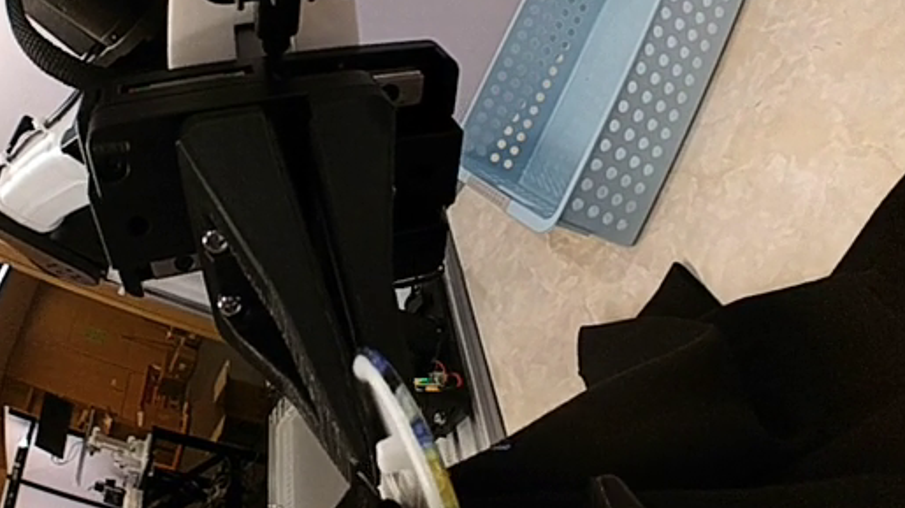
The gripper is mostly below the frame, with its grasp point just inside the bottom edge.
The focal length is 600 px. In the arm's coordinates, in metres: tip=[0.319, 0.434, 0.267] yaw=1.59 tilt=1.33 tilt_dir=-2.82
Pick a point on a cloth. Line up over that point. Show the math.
Cloth: at (847, 406)
Going straight down, the gripper lands at: (479, 505)
Error right in the picture ≈ 0.007 m
Error up in the picture ≈ 0.059 m
Picture right, in the arm's axes = (cos(yaw), sin(yaw)) = (cos(1.59), sin(1.59)) = (-0.019, 1.000)
Picture up, in the arm's axes = (-sin(yaw), cos(yaw)) = (-1.000, -0.019)
Move = error right × picture right + error up × picture up = 0.007 × (-0.019, 1.000) + 0.059 × (-1.000, -0.019) = (-0.059, 0.006) m
Target = tip + move = (0.319, 0.434) + (-0.059, 0.006) = (0.260, 0.440) m
Distance to move = √((-0.059)² + 0.006²) = 0.059 m
Already lined up (within 0.02 m)? 0.059 ≥ 0.02, so no
